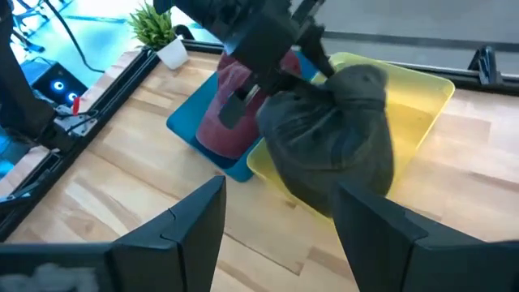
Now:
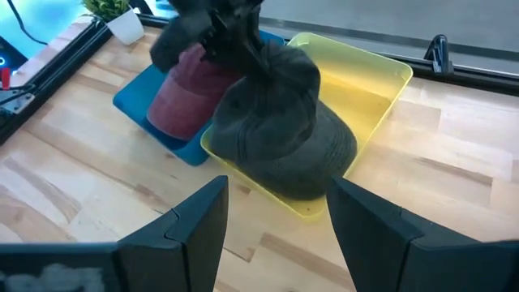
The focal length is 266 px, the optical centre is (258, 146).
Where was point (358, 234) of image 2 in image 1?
on the gripper
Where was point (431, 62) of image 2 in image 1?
[477, 73]
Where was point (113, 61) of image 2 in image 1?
[162, 85]
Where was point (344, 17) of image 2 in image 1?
[376, 23]
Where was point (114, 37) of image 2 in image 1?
[161, 63]
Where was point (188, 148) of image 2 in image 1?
[236, 166]
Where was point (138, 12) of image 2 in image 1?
[181, 38]
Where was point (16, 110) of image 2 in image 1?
[83, 133]
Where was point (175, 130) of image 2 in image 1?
[224, 149]
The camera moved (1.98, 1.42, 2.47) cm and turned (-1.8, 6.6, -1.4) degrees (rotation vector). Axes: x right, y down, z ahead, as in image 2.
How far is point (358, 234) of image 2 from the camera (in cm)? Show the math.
In image 1: it moves with the camera, so can't triangulate
Depth by eye: about 8.1 cm
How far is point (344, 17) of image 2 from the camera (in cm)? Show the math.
In image 1: (376, 23)
Lens distortion: small
Corrected for the turn = (376, 23) rotated by (1.8, -6.6, 1.4) degrees = (345, 21)
Parallax in y = 21 - 17 = 4 px, too small to triangulate
Depth by eye: about 174.9 cm
